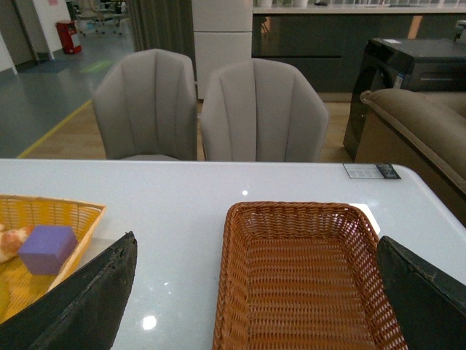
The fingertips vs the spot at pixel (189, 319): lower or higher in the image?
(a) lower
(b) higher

b

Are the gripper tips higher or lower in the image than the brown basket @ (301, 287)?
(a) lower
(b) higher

b

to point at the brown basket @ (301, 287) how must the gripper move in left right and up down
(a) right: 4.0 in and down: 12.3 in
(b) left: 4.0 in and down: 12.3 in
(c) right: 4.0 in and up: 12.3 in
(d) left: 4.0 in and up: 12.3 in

a

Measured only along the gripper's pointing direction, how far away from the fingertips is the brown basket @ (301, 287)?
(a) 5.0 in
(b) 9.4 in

b

